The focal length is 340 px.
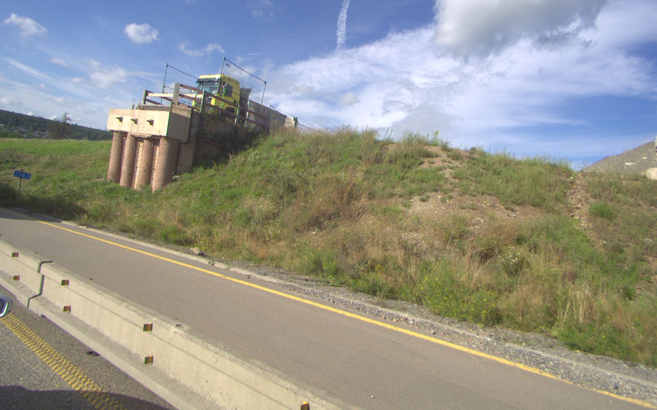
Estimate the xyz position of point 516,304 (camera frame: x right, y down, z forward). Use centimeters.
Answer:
(330, 154, 596)

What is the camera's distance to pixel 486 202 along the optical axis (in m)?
11.6

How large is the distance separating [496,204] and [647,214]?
5.69 m

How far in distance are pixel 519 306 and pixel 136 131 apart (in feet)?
64.3

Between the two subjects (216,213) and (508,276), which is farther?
(216,213)

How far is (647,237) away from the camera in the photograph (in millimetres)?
10964

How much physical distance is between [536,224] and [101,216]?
15.2m

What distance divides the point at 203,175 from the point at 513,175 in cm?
1481

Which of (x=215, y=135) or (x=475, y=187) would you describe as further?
(x=215, y=135)

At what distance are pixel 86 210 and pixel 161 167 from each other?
5.44m

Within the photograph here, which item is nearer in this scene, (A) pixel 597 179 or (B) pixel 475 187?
(B) pixel 475 187

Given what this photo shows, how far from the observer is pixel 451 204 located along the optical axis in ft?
37.8

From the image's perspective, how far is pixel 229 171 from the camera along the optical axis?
17335 mm

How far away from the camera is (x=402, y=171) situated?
551 inches

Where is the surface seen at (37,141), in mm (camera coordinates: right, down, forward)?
(-41791, -10076, 48307)

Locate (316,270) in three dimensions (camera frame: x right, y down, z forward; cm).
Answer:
(-30, 123, 769)

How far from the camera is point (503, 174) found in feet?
46.7

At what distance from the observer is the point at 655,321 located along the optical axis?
537 cm

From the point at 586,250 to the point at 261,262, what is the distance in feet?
30.5

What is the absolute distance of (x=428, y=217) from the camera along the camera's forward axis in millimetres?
10821

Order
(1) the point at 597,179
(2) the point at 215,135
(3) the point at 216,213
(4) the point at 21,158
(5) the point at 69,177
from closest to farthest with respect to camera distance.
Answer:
(3) the point at 216,213
(1) the point at 597,179
(2) the point at 215,135
(5) the point at 69,177
(4) the point at 21,158

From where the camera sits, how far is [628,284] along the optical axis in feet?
28.6

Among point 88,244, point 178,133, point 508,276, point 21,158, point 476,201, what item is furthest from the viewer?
point 21,158
